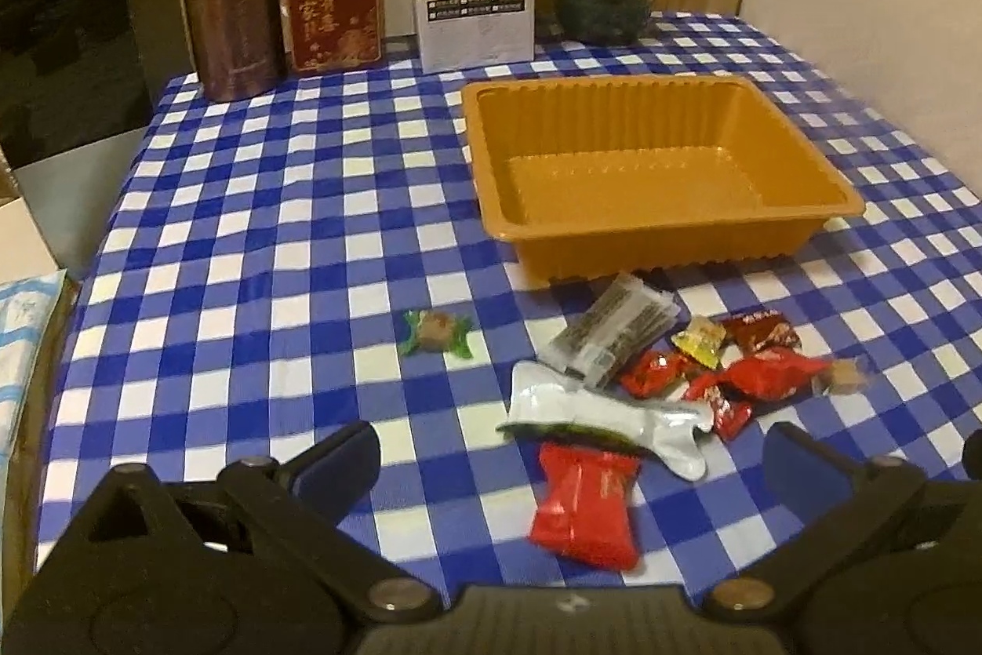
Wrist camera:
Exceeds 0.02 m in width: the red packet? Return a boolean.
true
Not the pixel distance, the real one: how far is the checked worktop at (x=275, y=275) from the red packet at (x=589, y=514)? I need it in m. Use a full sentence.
The actual distance between the checked worktop and the red packet is close to 0.276 m.
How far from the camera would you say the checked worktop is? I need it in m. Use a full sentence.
The checked worktop appears at a camera distance of 0.380 m.
